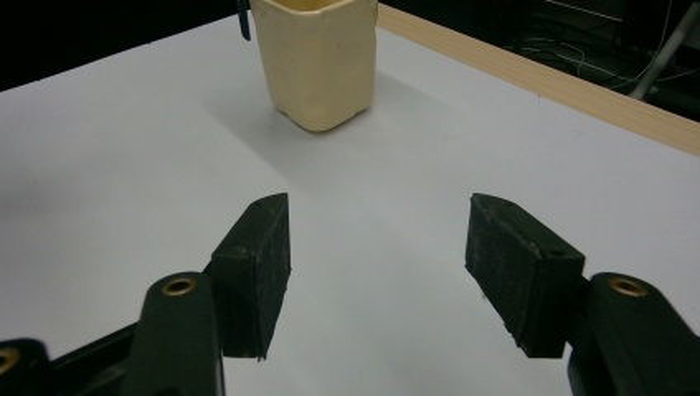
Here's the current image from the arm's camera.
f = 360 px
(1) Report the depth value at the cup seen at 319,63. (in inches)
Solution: 10.6 inches
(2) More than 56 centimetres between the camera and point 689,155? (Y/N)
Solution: N
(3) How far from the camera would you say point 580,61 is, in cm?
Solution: 158.5 centimetres
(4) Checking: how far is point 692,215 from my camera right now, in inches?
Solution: 10.0 inches
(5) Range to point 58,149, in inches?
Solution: 12.6 inches
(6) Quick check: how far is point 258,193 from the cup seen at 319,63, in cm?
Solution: 11.0 centimetres
